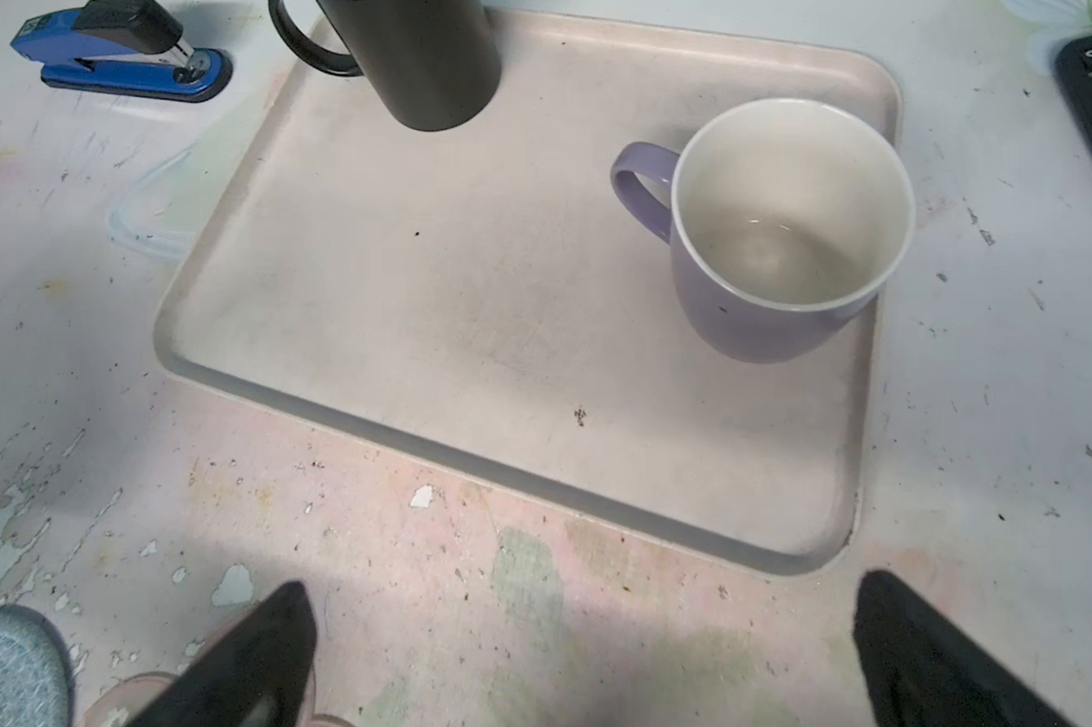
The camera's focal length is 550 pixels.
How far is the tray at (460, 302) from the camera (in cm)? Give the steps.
Real size ~ 27.6 cm
Edge pixels: (498, 482), (559, 15)
Apparent size = sqrt((559 - 498)**2 + (482 - 15)**2) = 471 px
Distance from the camera = focal length * real size / apparent size = 550 * 27.6 / 471 = 32.2 cm
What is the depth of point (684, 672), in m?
0.23
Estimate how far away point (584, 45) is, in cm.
36.4
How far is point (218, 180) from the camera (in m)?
0.37
